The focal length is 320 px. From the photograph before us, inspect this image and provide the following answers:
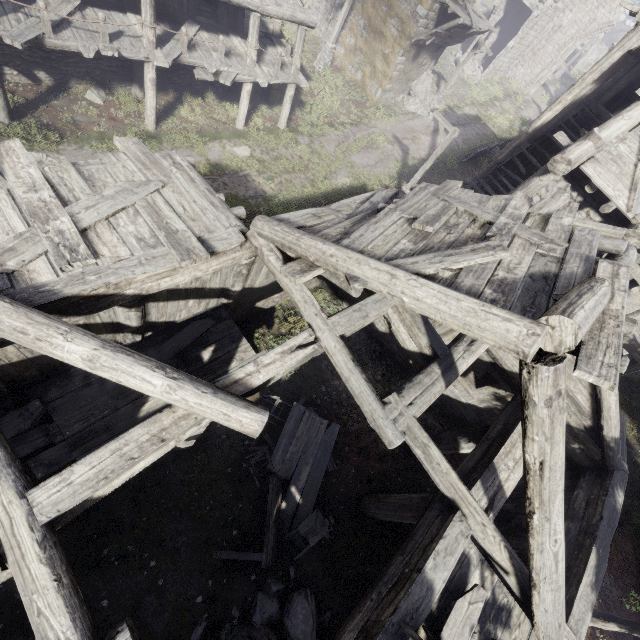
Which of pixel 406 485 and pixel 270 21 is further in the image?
pixel 270 21

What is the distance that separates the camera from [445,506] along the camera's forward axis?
582 centimetres

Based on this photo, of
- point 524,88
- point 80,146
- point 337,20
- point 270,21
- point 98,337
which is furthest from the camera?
point 524,88

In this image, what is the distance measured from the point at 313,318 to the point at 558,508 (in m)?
4.39

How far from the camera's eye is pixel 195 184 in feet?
21.5

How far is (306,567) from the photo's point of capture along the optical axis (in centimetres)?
759

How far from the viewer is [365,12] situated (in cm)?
2072

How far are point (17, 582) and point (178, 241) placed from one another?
4.56m

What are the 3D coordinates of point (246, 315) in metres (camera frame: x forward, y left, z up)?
(10.86, 2.49, 0.15)

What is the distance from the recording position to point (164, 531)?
721 cm

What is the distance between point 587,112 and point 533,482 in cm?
1851

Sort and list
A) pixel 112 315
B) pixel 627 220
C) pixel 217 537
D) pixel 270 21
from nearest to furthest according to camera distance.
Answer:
pixel 112 315 → pixel 217 537 → pixel 627 220 → pixel 270 21

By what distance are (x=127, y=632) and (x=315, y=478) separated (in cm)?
542

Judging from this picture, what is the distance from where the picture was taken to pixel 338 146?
18.8 m

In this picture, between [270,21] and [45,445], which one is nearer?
[45,445]

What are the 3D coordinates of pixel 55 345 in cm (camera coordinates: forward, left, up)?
(385, 318, -31)

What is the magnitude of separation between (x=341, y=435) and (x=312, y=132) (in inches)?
660

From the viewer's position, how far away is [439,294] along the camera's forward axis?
13.2ft

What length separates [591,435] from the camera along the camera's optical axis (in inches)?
306

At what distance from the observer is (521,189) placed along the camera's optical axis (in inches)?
377

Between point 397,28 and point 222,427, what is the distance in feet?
82.5

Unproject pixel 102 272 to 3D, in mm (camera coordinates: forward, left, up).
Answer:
(4820, 3276, 716)
